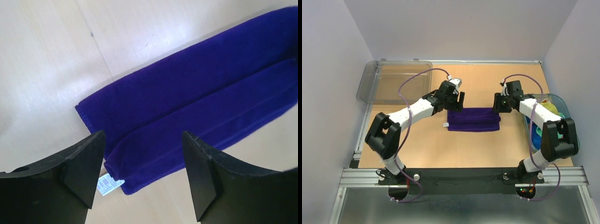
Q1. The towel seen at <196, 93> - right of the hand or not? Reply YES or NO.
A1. YES.

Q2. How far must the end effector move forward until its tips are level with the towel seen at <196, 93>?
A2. ~80 millimeters.

